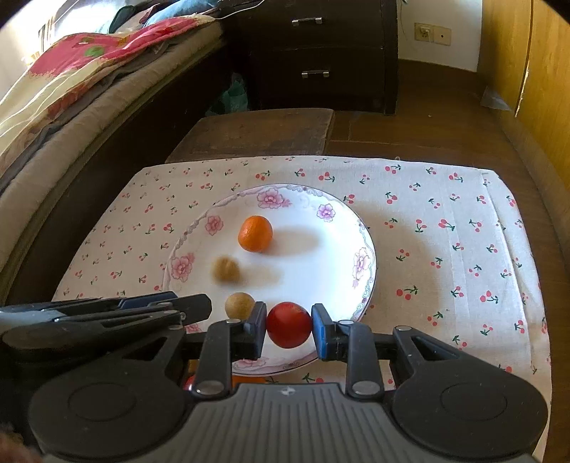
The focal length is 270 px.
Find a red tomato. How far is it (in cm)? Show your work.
Position in the image: (289, 323)
Endpoints: (272, 340), (304, 309)
Size in pixels = √((304 - 272)² + (340 - 309)²) = 45 px
Actual size ≈ 2.2 cm
Depth = focal length · actual size / size in pixels = 270 · 2.2 / 45 = 13.2 cm
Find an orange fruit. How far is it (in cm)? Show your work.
Position in the image: (256, 232)
Endpoints: (249, 251), (263, 216)
Size in pixels = √((263 - 249)² + (251 - 216)²) = 38 px
Actual size ≈ 3.4 cm
Depth = focal length · actual size / size in pixels = 270 · 3.4 / 38 = 24.2 cm
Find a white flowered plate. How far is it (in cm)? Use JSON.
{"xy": [319, 256], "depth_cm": 23.7}
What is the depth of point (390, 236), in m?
0.242
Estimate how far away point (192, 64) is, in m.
0.564
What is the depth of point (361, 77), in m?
0.701
